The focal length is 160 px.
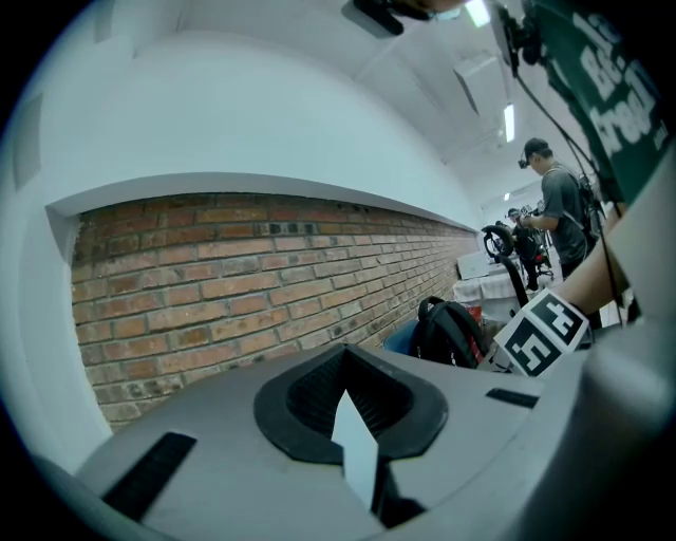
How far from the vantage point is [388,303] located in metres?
0.779

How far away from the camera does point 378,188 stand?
27.13 inches

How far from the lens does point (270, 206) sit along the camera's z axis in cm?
53.4

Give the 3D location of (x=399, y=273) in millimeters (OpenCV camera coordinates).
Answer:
(343, 17, 887)

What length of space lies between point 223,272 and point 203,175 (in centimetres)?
27.3

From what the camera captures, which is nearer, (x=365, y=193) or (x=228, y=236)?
(x=228, y=236)

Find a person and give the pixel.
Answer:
(557, 211)

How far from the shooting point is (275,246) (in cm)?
51.9

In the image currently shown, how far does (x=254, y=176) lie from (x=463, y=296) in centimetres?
180.4

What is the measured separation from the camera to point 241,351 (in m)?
0.391

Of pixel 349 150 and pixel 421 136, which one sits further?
pixel 421 136

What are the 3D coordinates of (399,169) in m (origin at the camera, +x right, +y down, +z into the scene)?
(0.383, -0.649, 0.892)

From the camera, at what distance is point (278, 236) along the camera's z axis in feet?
1.747

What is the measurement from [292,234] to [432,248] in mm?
1188

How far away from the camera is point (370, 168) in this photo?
68.9cm

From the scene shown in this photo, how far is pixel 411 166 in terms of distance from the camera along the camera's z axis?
1052 mm

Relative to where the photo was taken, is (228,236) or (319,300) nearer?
(228,236)

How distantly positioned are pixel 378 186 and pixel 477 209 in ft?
14.841
